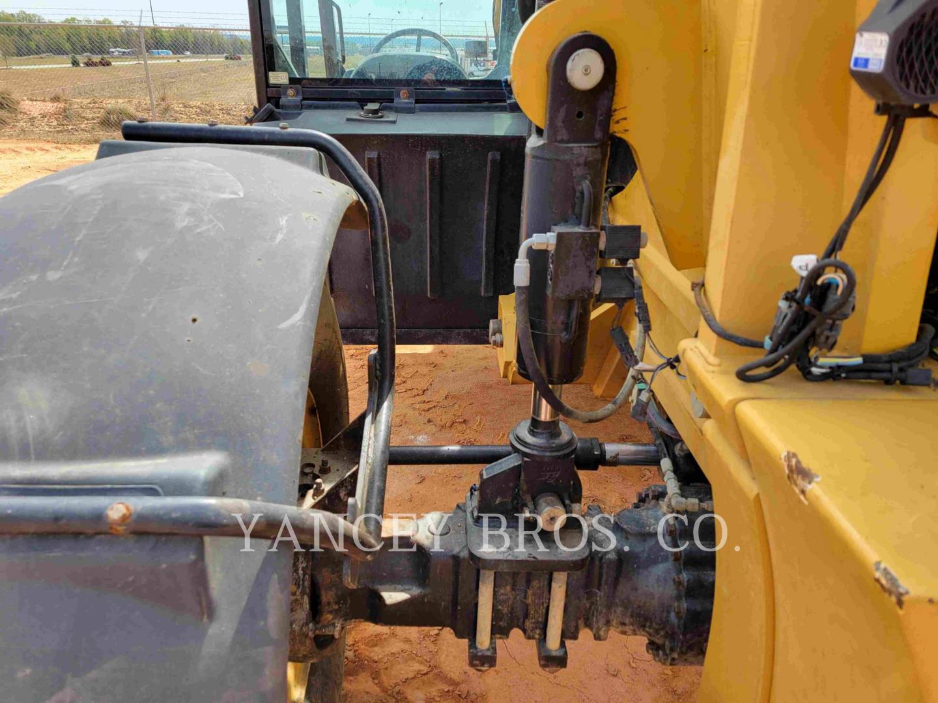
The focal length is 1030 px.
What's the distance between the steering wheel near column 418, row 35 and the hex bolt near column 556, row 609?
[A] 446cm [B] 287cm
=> B
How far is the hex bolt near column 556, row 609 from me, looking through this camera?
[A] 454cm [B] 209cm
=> B
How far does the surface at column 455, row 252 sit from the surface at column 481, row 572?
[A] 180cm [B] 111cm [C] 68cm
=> A
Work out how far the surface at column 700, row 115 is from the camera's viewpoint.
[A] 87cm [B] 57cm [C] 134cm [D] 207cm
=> D
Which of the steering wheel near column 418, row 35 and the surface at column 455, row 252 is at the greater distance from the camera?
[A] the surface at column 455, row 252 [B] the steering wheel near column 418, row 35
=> B
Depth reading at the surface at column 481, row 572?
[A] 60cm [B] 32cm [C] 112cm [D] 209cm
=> D
